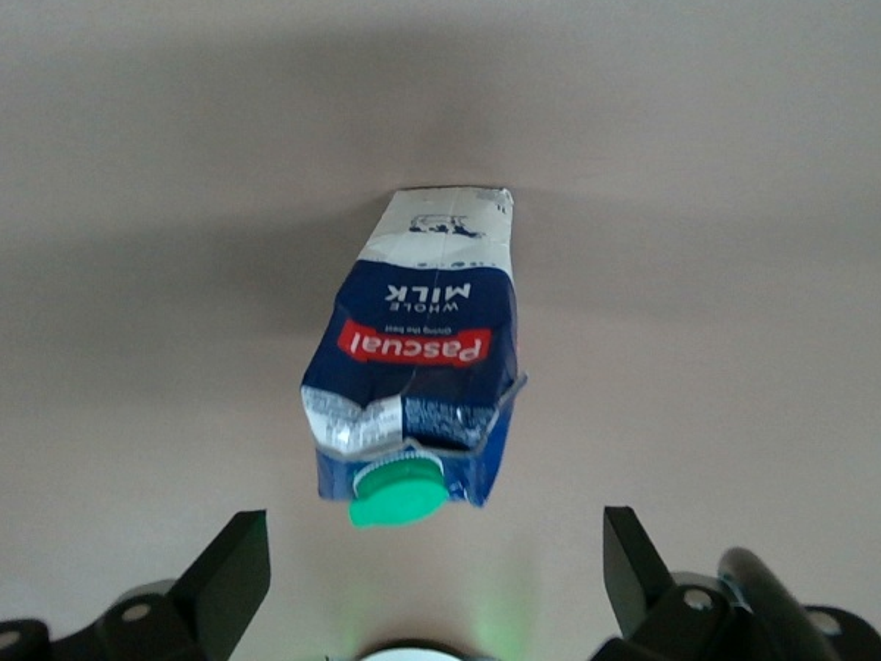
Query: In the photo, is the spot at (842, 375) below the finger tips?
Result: No.
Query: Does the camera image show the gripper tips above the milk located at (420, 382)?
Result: No.
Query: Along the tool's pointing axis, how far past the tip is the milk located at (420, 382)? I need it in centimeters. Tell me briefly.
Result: 2.9 centimeters in the pointing direction.
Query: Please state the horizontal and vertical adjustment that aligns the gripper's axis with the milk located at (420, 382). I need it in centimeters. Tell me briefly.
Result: Move the gripper 0.6 centimeters to the left and 3.3 centimeters up.
